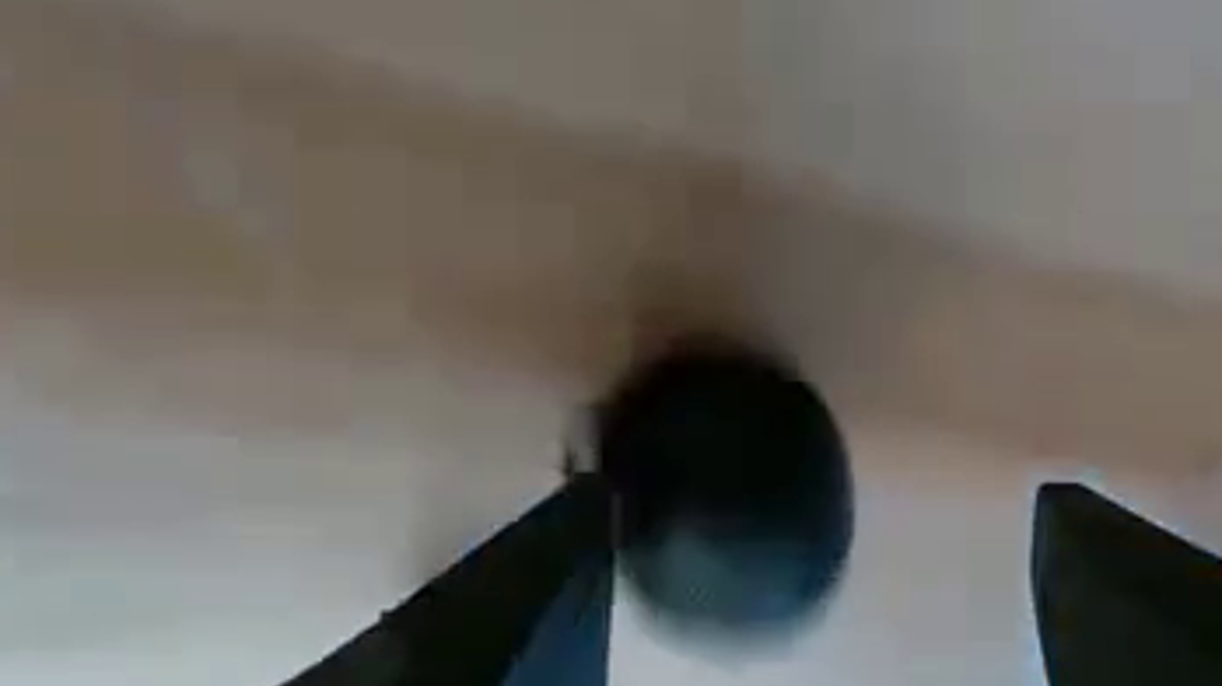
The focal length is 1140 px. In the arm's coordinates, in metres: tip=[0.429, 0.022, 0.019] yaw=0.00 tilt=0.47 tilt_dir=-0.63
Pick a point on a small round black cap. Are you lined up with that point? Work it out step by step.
Small round black cap: at (726, 488)
Where the gripper would land: (794, 452)
Offset right in the image ≈ -0.008 m
Offset up in the image ≈ -0.002 m
Image right, in the arm's axes = (cos(yaw), sin(yaw)) = (cos(0.00), sin(0.00)) = (1.000, 0.000)
Image up, in the arm's axes = (-sin(yaw), cos(yaw)) = (0.000, 1.000)
Move = offset right * image right + offset up * image up = -0.008 * (1.000, 0.000) + (-0.002) * (0.000, 1.000) = (-0.008, -0.002) m
Goal = tip + move = (0.429, 0.022) + (-0.008, -0.002) = (0.421, 0.020) m
Length of the move = sqrt((-0.008)^2 + (-0.002)^2) = 0.008 m
Lined up (within 0.02 m)? 0.008 < 0.02, so yes
